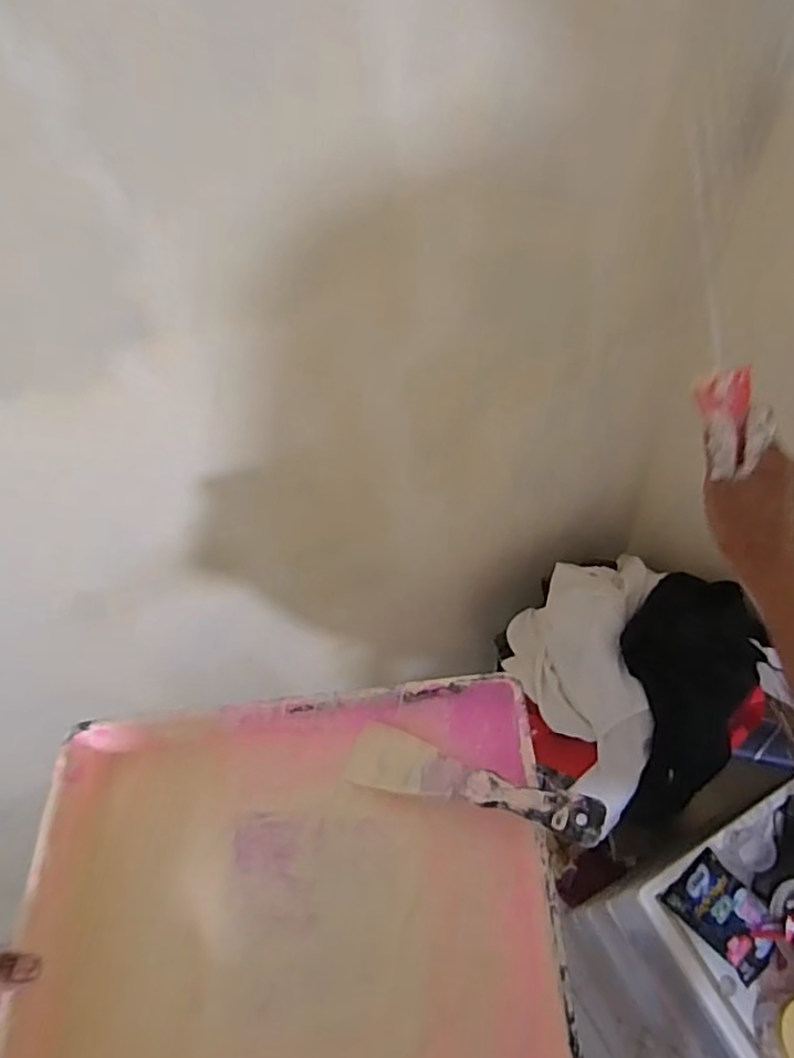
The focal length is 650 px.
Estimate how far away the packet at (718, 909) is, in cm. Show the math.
Edges: (681, 873), (771, 961)
Actual span across the view ≈ 18.9 cm
Span in pixels = √((771 − 681)² + (961 − 873)²) = 126 px
Distance = focal length × actual span / span in pixels = 650 × 18.9 / 126 = 97.5 cm
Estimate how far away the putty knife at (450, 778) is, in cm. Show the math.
Edges: (353, 752), (602, 822)
Actual span across the view ≈ 18.7 cm
Span in pixels = √((602 − 353)² + (822 − 752)²) = 259 px
Distance = focal length × actual span / span in pixels = 650 × 18.7 / 259 = 46.9 cm
